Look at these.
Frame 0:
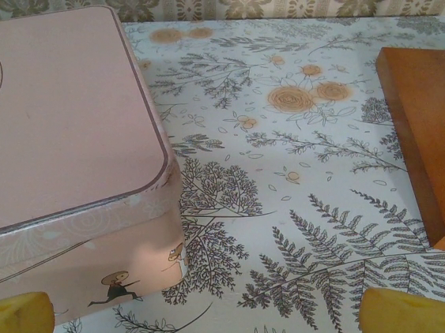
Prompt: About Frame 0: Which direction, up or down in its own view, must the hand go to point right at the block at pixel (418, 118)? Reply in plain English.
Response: It's up.

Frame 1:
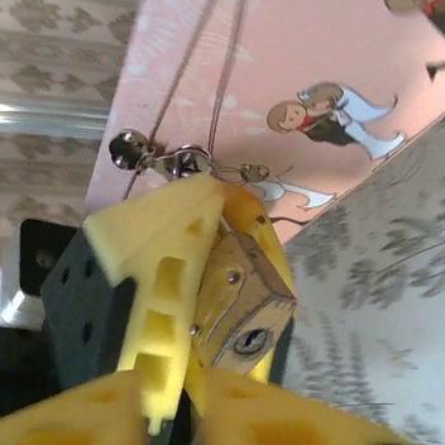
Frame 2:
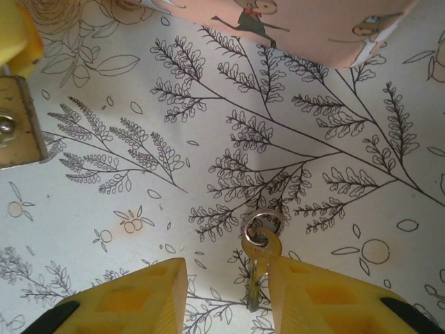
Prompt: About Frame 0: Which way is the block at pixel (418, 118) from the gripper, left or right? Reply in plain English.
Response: That's right.

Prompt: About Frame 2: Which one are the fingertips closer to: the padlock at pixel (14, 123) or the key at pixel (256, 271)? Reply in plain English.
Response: The key, it's closer.

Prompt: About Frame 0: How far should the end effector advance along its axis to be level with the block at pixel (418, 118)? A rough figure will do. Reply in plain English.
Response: 16 cm.

